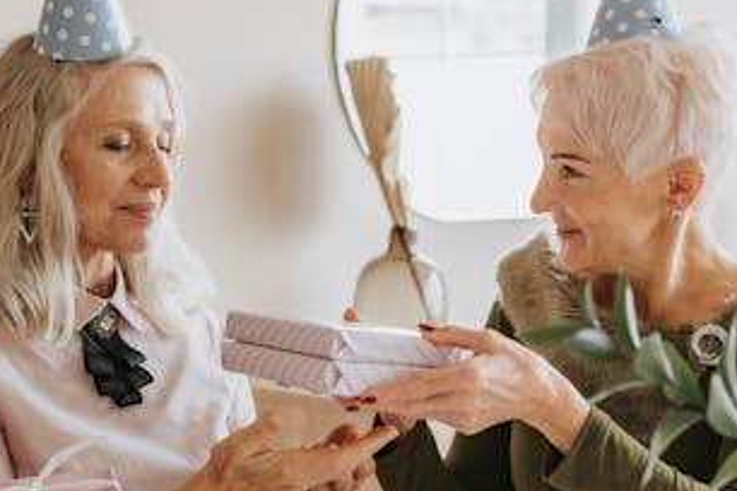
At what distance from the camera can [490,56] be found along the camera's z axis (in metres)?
4.11

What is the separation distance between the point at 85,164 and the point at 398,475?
1.64 feet

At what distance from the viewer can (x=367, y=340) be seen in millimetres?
2137

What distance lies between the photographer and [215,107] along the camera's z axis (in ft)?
12.1

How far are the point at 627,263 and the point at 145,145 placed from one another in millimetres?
567

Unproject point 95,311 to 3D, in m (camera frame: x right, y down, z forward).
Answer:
(-0.31, 0.08, 2.48)

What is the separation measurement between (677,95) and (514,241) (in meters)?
1.66

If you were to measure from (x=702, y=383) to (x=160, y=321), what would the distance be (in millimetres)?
623

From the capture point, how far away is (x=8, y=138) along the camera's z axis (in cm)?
250

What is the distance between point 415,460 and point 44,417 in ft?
1.40

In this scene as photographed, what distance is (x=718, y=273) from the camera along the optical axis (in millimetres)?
2512

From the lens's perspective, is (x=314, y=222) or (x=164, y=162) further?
(x=314, y=222)

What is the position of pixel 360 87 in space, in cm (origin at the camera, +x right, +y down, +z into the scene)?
(-1, -28, 383)

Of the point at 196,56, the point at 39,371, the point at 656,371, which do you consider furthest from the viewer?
the point at 196,56

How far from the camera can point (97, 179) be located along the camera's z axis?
2483mm

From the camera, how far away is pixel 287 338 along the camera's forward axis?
216cm

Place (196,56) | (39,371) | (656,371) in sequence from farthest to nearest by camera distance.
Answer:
(196,56), (39,371), (656,371)

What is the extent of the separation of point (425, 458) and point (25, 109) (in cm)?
61

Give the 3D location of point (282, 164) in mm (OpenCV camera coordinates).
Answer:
(-147, -139, 3776)

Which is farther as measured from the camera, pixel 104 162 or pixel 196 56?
pixel 196 56

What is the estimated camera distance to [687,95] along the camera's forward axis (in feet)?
8.27

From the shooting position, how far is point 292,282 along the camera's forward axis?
3796 mm

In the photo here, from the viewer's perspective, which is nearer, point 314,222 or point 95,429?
point 95,429
